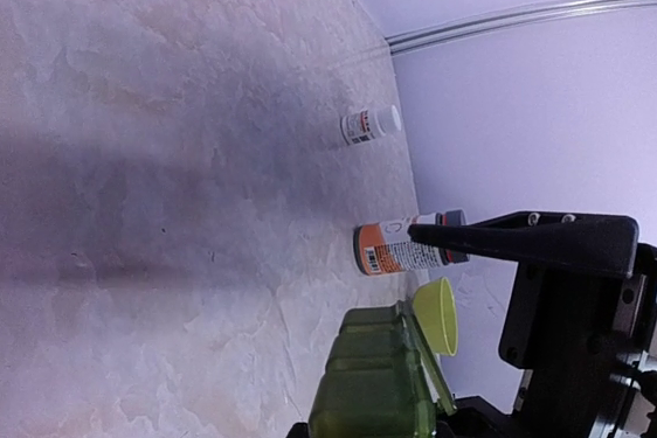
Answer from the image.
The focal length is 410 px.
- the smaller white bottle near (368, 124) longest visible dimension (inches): 2.4
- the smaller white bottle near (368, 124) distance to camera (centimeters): 42.4
